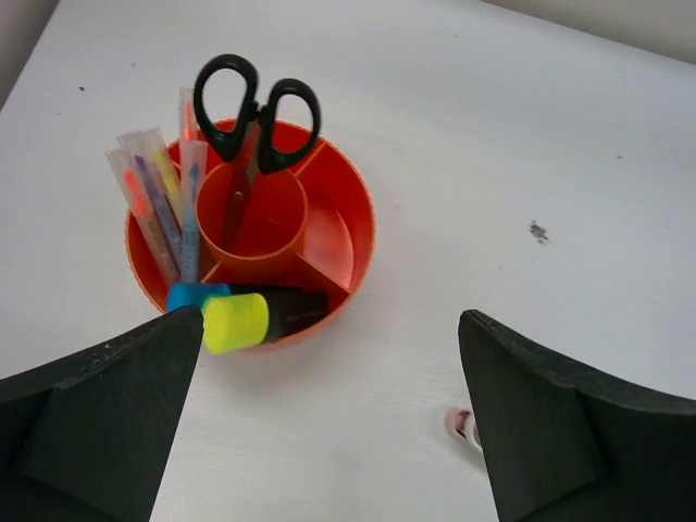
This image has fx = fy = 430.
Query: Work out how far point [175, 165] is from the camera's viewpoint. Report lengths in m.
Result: I'd estimate 0.254 m.
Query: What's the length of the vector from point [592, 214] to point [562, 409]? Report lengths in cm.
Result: Around 38.8 cm.
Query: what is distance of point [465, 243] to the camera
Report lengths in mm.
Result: Looks like 377 mm.
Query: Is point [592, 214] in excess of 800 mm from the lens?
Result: No
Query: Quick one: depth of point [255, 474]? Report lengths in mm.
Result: It's 303 mm away.
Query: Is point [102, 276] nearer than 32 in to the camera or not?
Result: Yes
